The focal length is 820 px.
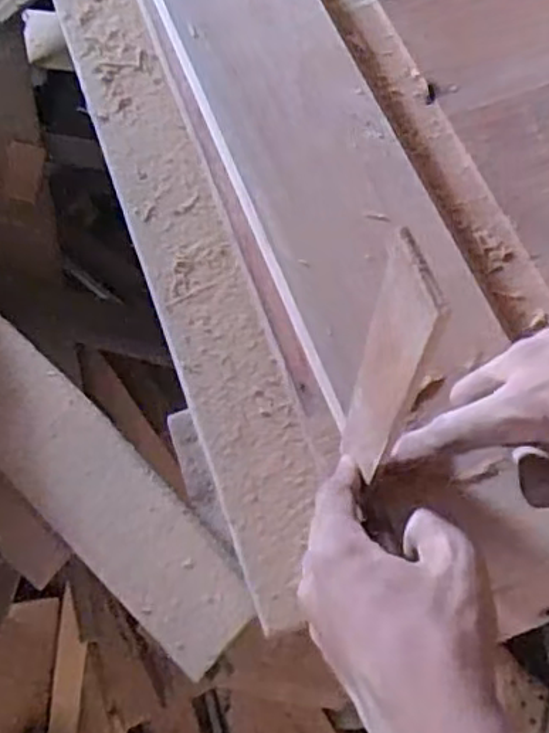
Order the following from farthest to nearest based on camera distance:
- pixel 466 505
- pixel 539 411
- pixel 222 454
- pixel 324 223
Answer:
1. pixel 222 454
2. pixel 324 223
3. pixel 466 505
4. pixel 539 411

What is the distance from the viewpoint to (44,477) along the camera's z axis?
0.58m

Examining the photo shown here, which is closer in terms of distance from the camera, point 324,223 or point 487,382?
point 487,382

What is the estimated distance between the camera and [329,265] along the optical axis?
1.537 ft

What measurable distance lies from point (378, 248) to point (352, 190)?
0.148ft

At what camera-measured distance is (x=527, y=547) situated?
0.41 m

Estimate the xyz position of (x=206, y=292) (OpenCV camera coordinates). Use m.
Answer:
(-0.048, -0.052, 0.576)

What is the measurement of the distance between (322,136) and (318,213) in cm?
5.8

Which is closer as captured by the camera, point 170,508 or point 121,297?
point 170,508

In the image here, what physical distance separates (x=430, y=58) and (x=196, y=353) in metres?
0.25

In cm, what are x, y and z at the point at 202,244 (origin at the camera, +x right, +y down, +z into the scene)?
(-5.3, -8.9, 58.9)

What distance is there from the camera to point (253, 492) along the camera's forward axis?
523mm

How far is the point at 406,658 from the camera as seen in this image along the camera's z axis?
12.80 inches

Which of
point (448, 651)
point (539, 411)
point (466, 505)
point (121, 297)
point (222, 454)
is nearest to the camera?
point (448, 651)

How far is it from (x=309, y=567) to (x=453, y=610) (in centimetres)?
6.6

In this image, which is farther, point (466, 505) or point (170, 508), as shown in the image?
point (170, 508)

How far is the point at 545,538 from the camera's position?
0.41 metres

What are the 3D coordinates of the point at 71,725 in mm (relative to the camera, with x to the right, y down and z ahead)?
(-240, 422, 988)

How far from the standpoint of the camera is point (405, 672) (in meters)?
0.32

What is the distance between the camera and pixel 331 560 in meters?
0.35

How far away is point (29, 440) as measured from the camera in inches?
23.56

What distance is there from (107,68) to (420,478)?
17.05 inches

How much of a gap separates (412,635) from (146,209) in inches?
15.13
